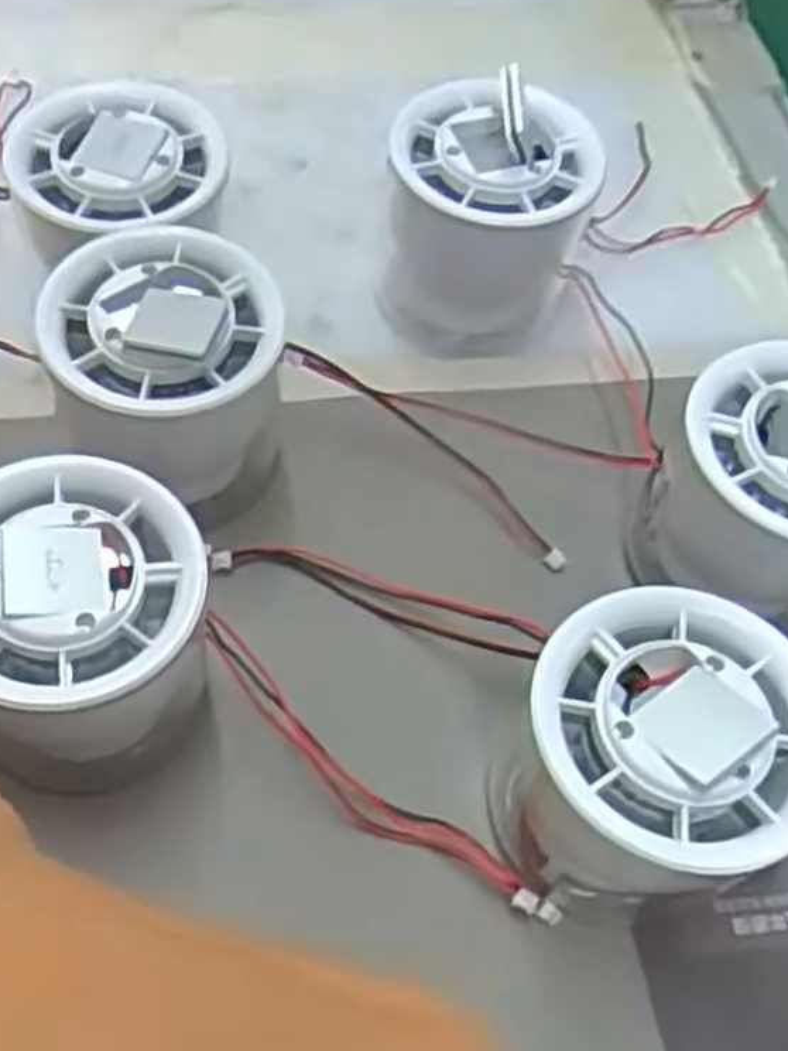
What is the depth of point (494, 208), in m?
0.275
